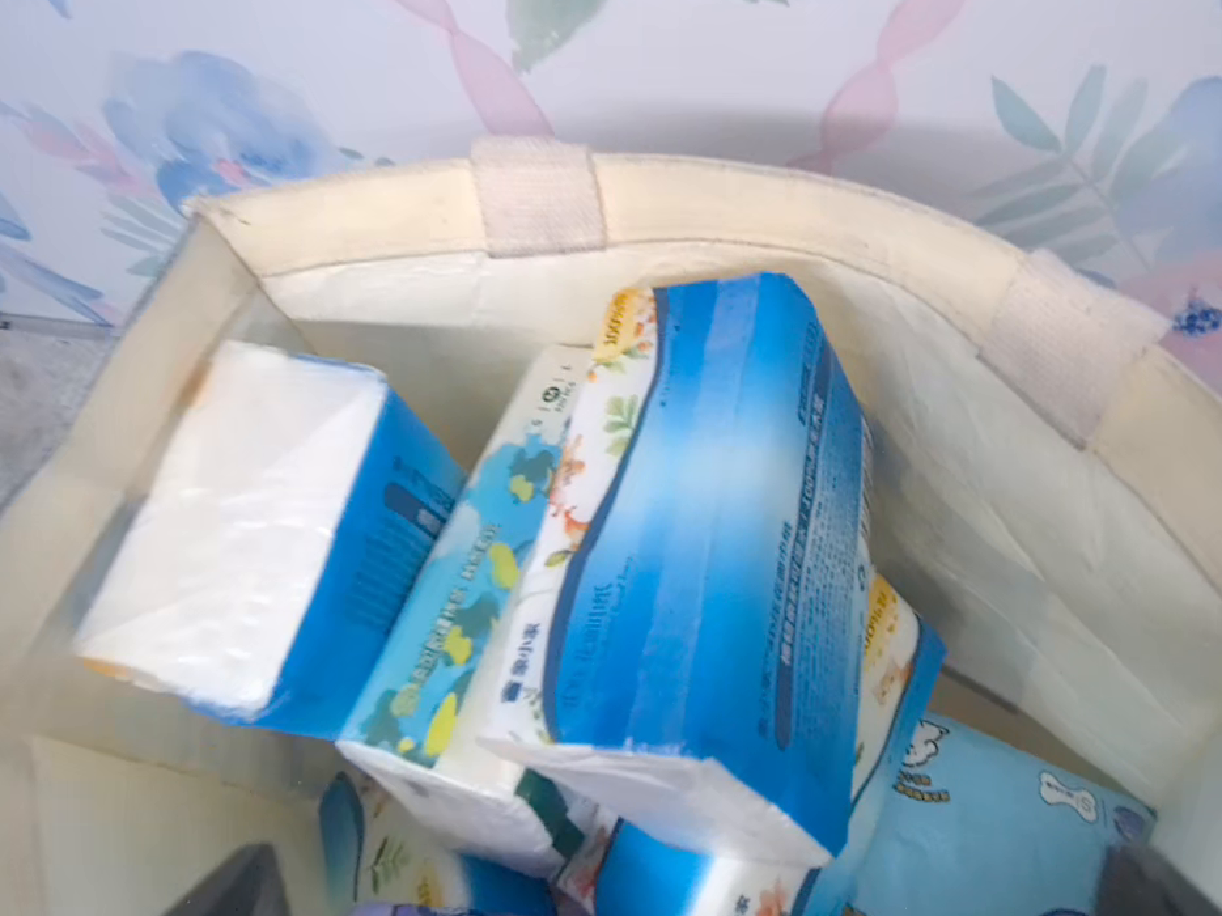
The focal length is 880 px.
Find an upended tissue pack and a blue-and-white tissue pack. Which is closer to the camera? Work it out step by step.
Upended tissue pack: pixel (680, 685), depth ≈ 19.4 cm
Blue-and-white tissue pack: pixel (306, 483), depth ≈ 24.6 cm
Comparison: 19.4 < 24.6
Closer to the camera: upended tissue pack
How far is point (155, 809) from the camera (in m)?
0.26
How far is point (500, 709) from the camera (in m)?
0.21
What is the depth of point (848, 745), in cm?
24.3
